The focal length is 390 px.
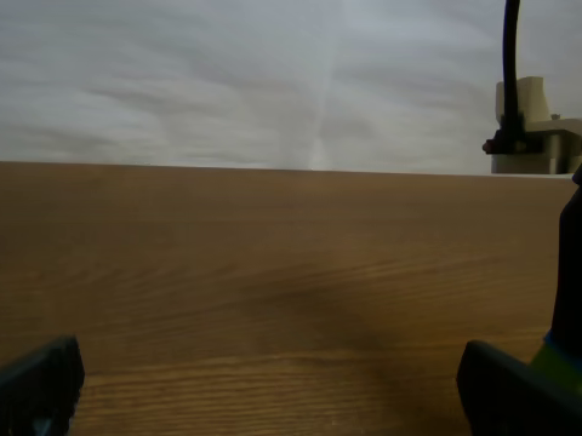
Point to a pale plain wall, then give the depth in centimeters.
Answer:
(189, 73), 55.6 centimeters

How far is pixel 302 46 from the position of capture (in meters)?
0.580

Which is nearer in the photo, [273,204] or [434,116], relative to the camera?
[273,204]

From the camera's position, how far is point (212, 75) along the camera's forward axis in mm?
567

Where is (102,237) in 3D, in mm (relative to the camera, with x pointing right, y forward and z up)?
(-210, 423, -22)

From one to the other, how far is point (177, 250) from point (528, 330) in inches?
14.67

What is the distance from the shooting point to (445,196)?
680 mm

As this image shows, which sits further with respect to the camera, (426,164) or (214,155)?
(426,164)

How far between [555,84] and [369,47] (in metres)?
0.378

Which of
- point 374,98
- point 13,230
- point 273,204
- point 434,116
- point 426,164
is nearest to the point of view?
point 13,230

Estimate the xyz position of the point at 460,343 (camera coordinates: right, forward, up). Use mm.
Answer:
(157, 374, -117)

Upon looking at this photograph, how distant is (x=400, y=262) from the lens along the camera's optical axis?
480 millimetres

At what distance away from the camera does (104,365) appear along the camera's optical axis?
287mm

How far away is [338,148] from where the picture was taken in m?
0.684

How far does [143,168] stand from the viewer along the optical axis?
1.944ft

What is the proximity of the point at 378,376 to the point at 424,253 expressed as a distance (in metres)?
0.224

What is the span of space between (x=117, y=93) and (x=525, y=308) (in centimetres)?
58.3

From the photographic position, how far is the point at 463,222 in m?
0.604
